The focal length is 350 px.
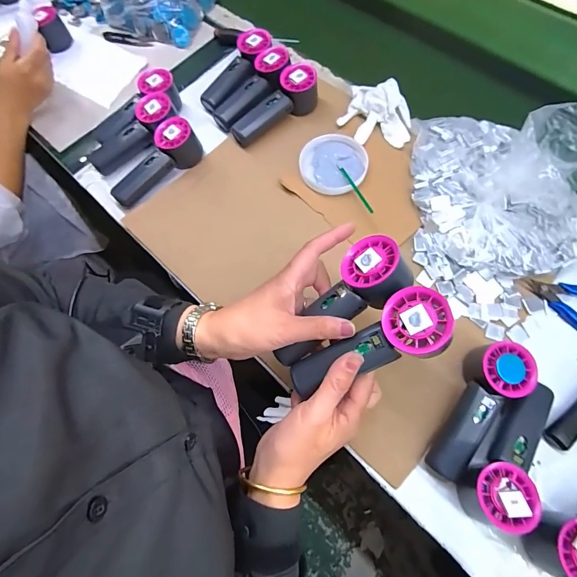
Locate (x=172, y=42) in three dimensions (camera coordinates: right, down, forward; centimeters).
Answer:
(-22.1, -47.1, 68.0)

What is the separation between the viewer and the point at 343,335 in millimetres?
317

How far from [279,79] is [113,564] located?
608mm

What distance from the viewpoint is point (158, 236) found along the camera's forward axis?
53.1cm

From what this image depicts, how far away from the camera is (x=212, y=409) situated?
38.4 cm

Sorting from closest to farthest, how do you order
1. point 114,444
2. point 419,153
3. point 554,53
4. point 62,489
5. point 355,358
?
point 62,489 < point 114,444 < point 355,358 < point 419,153 < point 554,53

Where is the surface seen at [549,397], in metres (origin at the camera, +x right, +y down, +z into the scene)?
(0.286, 0.120, 0.375)

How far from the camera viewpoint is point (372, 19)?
70.6cm

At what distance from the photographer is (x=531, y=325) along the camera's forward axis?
426 millimetres

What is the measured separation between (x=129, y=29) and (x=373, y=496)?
1259mm

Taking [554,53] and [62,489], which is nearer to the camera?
[62,489]

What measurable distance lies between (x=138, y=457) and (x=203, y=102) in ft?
1.825

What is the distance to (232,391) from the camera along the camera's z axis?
1.507ft

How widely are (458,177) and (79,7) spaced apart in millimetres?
846

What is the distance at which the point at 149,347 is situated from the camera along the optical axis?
0.327m

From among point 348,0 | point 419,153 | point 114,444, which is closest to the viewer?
point 114,444

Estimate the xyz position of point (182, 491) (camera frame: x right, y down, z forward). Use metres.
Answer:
(-0.070, 0.135, 0.234)

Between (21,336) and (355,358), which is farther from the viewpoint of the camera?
(355,358)

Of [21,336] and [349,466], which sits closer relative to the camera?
[21,336]

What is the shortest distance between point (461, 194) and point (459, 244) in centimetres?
7.5

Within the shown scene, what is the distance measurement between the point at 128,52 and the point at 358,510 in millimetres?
1243

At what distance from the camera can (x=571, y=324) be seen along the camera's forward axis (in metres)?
0.423

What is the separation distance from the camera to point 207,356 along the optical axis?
13.37 inches
